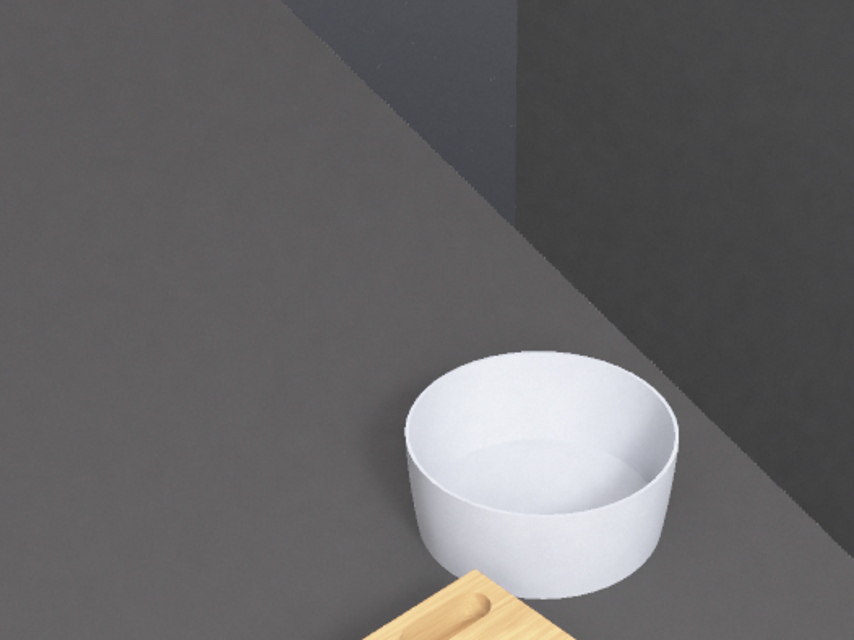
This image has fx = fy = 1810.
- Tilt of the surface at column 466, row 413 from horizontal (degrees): 85
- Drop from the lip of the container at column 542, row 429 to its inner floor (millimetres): 47
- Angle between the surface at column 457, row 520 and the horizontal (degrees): 86
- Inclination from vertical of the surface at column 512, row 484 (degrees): 90
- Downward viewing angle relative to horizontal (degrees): 34
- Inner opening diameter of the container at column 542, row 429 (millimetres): 116
